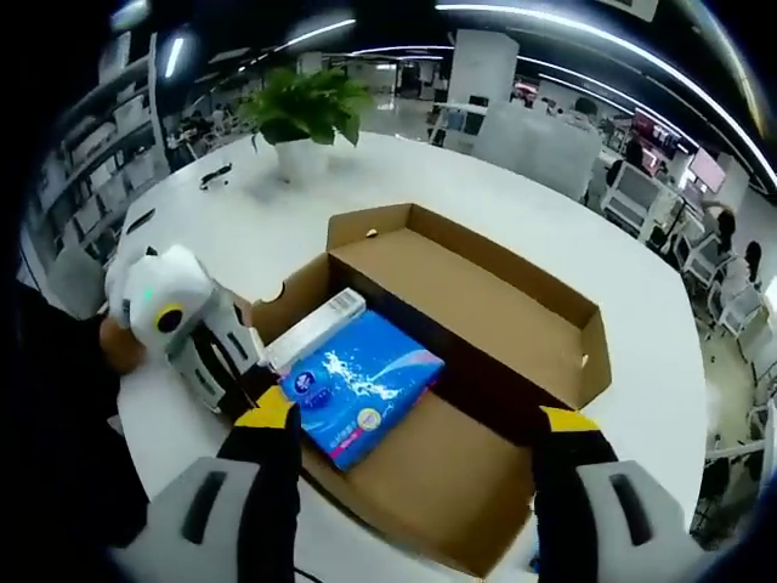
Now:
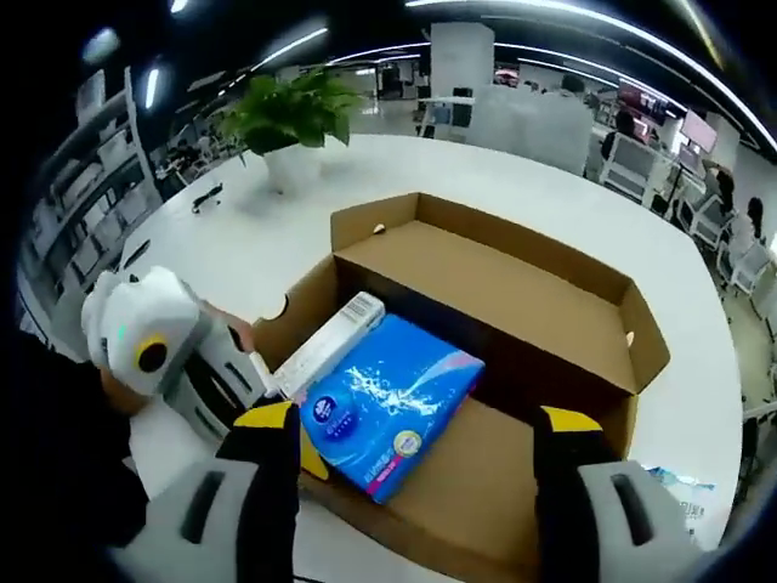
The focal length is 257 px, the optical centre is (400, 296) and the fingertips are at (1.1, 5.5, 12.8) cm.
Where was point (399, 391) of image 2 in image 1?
[367, 375]
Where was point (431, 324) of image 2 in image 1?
[403, 324]
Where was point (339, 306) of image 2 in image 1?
[327, 298]
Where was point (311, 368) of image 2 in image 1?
[297, 347]
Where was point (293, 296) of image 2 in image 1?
[289, 284]
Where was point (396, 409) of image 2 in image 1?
[363, 390]
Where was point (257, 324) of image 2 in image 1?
[257, 305]
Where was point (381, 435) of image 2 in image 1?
[348, 409]
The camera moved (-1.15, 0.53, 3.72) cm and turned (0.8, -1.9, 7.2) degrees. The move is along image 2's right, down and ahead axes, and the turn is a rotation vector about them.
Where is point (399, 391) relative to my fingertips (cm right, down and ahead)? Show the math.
Match in image 1: (367, 375)
Lens distortion: too large to triangulate
Estimated depth ≈ 18.2 cm
Right of the camera ≈ -0.1 cm
Down from the camera ≈ 7.0 cm
Offset = (right, down, depth) − fingertips = (-0.1, 7.0, 18.2) − (1.1, 5.5, 12.8) = (-1.2, 1.5, 5.4) cm
Is that point where the fingertips would close? no
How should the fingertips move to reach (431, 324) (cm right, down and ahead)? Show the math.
Match in image 1: (403, 324)
Lens distortion: small
Without the rotation = (403, 324) rotated by (-0.8, 1.9, -7.2) degrees = (415, 327)
Disparity in x = 415 − 431 = -16 px
Pixels from centre = 415 − 400 = 15 px
Depth = (focal length × move right − pixels from centre × move ahead) / disparity = (257 × (-1.15) − 15 × 3.72) / (-16) = (-295.55 − 55.8) / (-16) = -351.35 / (-16) = 22.0 cm
Right of the camera = (x − centre x) × depth / focal length = (431 − 400) × 22.0 / 257 = 2.7 cm
Down from the camera = (y − centre y) × depth / focal length = (324 − 296) × 22.0 / 257 = 2.4 cm
Offset = (right, down, depth) − fingertips = (2.7, 2.4, 22.0) − (1.1, 5.5, 12.8) = (1.6, -3.1, 9.2) cm
Is that point where the fingertips would close? no
